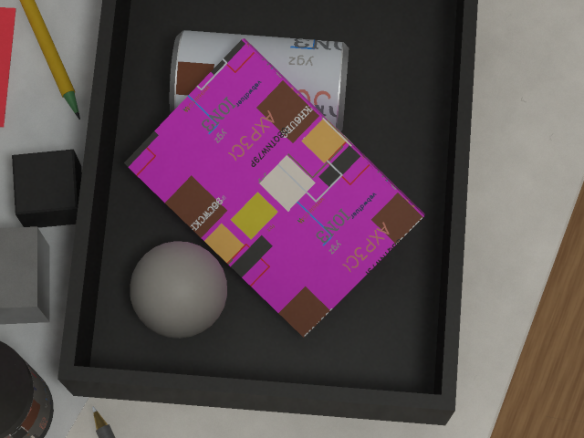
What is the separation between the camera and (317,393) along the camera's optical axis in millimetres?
1057

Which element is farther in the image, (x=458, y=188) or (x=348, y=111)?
(x=348, y=111)

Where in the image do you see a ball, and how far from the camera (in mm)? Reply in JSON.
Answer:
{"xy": [178, 289], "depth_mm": 1082}

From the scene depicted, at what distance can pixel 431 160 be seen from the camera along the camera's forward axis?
117.2 cm

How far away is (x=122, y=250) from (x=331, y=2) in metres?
0.241

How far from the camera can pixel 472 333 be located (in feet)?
3.752

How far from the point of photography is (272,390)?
1.058 m

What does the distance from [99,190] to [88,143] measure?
3.6 centimetres

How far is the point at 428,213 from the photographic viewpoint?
3.811ft

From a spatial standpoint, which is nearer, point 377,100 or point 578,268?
point 377,100

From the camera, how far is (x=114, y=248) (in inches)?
45.54

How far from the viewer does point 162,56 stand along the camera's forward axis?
119.3 cm

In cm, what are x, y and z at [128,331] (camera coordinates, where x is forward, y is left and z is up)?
(114.1, 11.5, -7.9)

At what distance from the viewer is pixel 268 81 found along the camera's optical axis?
110.6 centimetres

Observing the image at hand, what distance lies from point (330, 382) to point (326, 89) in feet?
0.668

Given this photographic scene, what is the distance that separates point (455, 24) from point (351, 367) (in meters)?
0.267

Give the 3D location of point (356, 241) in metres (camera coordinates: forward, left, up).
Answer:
(1.113, -0.044, -0.015)

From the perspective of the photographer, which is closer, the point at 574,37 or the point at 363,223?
the point at 363,223
